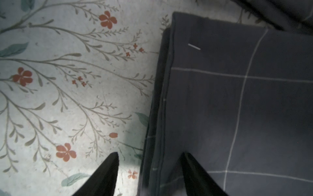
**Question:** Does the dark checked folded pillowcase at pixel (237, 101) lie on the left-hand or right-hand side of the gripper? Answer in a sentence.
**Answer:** To center on the dark checked folded pillowcase at pixel (237, 101), the arm must translate right.

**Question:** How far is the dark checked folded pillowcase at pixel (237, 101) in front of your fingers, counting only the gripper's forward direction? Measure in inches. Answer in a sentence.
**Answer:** Depth-wise, along the approach, the dark checked folded pillowcase at pixel (237, 101) lies in front of the fingers by 0.8 in.

